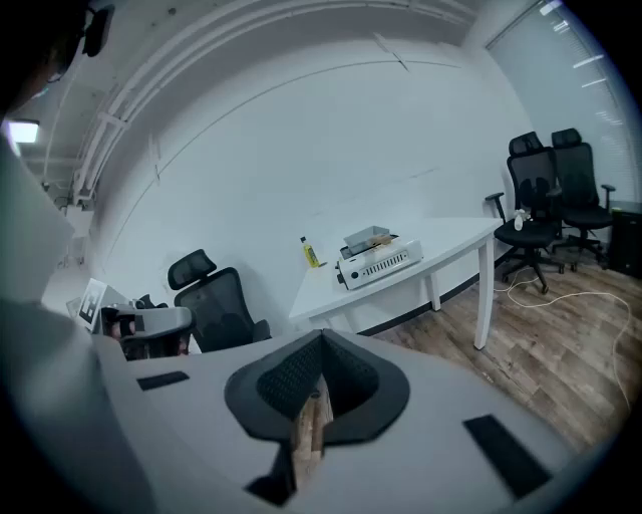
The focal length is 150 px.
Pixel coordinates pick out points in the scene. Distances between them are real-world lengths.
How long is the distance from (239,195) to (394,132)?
1.23 metres

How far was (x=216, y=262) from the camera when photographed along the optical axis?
1.09 metres

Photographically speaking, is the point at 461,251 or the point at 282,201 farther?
the point at 282,201

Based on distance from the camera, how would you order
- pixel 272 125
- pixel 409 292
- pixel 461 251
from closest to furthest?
pixel 461 251 → pixel 272 125 → pixel 409 292

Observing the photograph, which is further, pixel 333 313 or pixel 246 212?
pixel 246 212

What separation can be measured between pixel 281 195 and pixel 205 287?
0.85 metres

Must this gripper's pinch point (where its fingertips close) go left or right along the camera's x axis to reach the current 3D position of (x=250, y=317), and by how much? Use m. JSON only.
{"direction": "left", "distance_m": 0.483}

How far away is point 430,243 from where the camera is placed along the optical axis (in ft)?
1.73

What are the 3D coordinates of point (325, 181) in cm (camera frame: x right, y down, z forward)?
(2.4, -50.8, 94.8)

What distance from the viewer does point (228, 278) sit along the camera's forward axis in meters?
0.96

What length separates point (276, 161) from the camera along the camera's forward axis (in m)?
0.92

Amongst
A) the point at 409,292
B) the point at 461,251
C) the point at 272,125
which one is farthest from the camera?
the point at 409,292

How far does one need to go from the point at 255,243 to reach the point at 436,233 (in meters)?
1.11

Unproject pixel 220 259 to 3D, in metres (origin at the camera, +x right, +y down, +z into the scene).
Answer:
(-0.814, 0.018, 1.079)

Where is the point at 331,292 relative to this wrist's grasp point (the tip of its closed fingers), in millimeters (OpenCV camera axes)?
(41, 73, 424)

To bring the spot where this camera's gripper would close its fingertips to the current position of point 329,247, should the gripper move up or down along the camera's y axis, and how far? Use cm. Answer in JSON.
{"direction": "up", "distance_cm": 12.1}

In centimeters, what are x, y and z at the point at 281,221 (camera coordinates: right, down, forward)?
(-28.0, -24.8, 100.9)

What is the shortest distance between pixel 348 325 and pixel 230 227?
119.8cm

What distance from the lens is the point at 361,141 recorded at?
0.88 meters

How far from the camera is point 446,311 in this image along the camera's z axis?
1.03 metres

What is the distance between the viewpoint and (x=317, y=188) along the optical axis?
0.96m

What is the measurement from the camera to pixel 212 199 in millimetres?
976

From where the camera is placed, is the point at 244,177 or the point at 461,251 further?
the point at 244,177

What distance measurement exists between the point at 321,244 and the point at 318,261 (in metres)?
0.12

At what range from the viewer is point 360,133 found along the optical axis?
0.87 metres

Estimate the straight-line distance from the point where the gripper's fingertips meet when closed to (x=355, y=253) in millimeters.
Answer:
454

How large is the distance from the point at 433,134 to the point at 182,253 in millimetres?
2353
